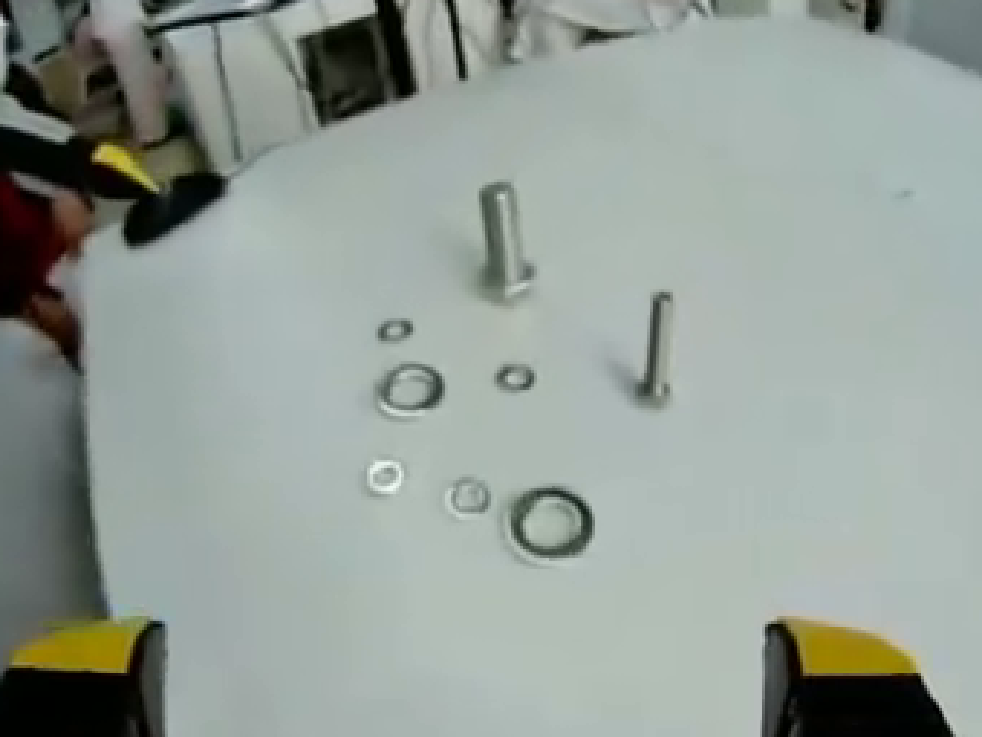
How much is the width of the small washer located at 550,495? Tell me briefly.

To fit around the small washer located at 550,495, the fingers should spread 33 millimetres.

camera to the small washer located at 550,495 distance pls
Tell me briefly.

Along the camera's viewing axis, the small washer located at 550,495 is 243 millimetres out.

